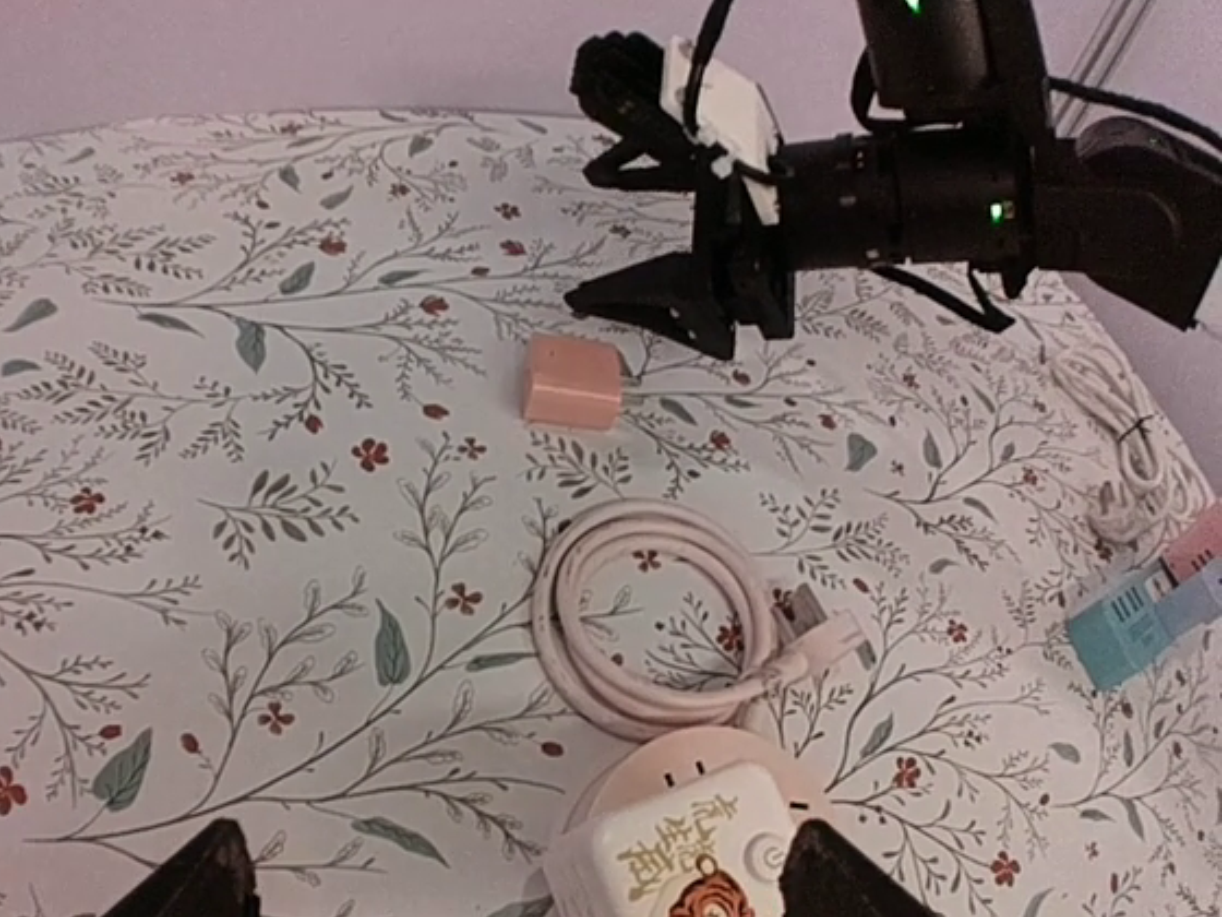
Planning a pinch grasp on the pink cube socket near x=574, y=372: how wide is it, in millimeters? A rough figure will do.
The pink cube socket near x=574, y=372: about 44 mm.

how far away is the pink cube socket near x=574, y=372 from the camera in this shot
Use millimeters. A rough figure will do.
I'd estimate 341 mm.

